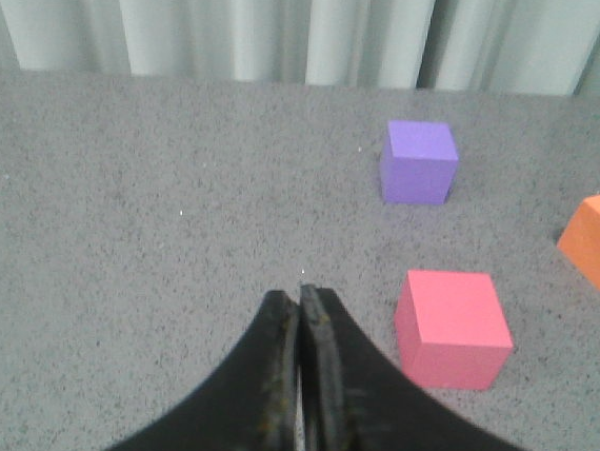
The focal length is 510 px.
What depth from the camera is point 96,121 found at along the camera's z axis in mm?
596

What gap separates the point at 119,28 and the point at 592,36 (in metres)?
0.595

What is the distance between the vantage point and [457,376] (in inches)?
14.54

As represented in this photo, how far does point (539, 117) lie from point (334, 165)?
0.924ft

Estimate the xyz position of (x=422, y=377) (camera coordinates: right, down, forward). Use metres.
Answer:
(0.087, 0.107, 0.372)

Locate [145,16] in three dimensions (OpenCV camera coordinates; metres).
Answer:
(-0.190, -0.258, 0.631)

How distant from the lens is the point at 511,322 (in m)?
0.426

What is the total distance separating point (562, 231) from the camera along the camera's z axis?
50.3 cm

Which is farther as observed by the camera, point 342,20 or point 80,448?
point 342,20

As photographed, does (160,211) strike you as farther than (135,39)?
No

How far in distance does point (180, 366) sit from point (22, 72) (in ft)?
1.619

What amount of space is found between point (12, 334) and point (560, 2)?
67.5 cm

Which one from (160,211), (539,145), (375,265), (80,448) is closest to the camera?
(80,448)

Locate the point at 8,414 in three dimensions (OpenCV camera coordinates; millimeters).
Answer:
(-197, 128, 356)

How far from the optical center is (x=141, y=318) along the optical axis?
41.3 centimetres

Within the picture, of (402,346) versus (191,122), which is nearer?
(402,346)

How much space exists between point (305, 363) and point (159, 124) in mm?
533

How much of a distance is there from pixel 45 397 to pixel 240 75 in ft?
1.514

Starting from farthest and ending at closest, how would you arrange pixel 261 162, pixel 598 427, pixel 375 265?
pixel 261 162 > pixel 375 265 > pixel 598 427

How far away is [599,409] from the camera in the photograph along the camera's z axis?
37.7 cm

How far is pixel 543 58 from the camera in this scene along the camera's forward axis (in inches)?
26.32

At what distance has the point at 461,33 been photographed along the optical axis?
0.638m

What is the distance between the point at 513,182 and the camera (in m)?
0.550
